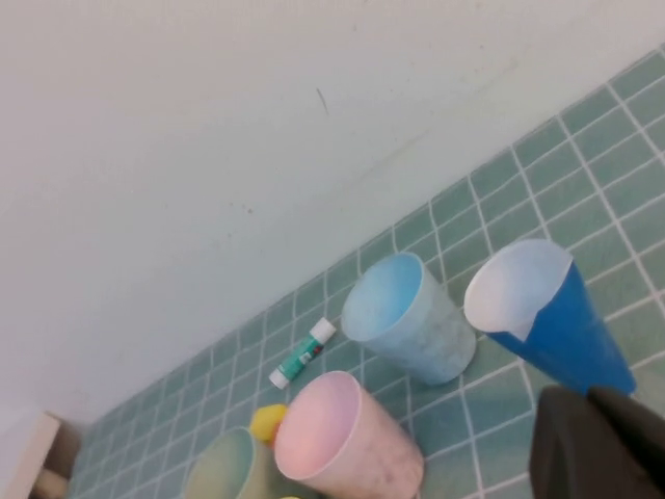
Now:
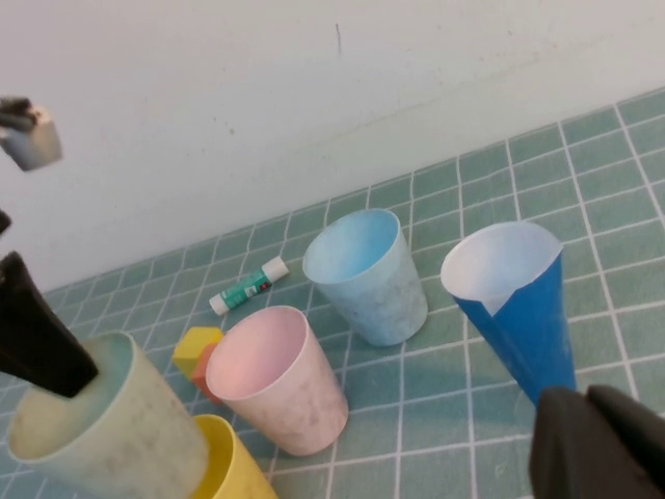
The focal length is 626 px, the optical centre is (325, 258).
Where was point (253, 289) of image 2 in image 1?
[307, 355]
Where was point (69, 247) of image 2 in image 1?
[132, 357]
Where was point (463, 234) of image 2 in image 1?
[492, 251]
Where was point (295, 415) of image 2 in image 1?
[369, 478]
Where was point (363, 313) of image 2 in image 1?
[410, 358]
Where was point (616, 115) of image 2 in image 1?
[611, 93]
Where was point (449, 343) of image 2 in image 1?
[503, 366]
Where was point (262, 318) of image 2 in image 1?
[316, 388]
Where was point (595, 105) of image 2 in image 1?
[588, 89]
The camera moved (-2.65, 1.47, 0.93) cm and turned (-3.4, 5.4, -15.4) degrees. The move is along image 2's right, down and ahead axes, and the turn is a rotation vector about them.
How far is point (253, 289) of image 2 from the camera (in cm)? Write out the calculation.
Same point in image 1: (307, 355)
Lens distortion: small
Without the rotation = (307, 355) rotated by (3.4, -5.4, 15.4) degrees = (228, 302)
Disparity in x = 228 - 253 = -25 px
Pixels from centre = 228 - 325 = -97 px
Depth = (focal length * move right - pixels from centre * move ahead) / disparity = (626 * (-2.65) - (-97) * 0.93) / (-25) = (-1658.9 - (-90.21)) / (-25) = -1568.69 / (-25) = 62.7 cm
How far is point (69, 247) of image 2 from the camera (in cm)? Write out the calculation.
Same point in image 1: (132, 357)
Lens distortion: small
Without the rotation = (132, 357) rotated by (3.4, -5.4, 15.4) degrees = (52, 258)
Disparity in x = 52 - 69 = -17 px
Pixels from centre = 52 - 325 = -273 px
Depth = (focal length * move right - pixels from centre * move ahead) / disparity = (626 * (-2.65) - (-273) * 0.93) / (-17) = (-1658.9 - (-253.89)) / (-17) = -1405.01 / (-17) = 82.6 cm
